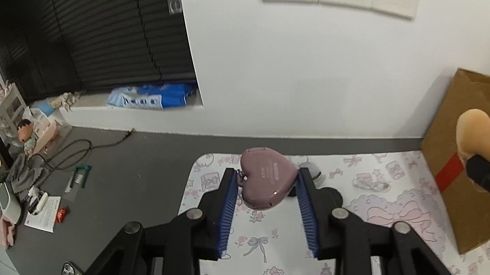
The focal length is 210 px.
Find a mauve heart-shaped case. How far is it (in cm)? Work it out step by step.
Location: (270, 174)
Opposite edges: (246, 179), (296, 177)
Size in pixels = √((296 - 246)² + (179 - 177)²) = 50 px
Physical size ≈ 2.8 cm
Distance from the camera = focal length × physical size / size in pixels = 210 × 2.8 / 50 = 11.8 cm
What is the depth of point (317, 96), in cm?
39.2
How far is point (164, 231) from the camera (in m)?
0.067
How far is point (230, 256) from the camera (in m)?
0.278
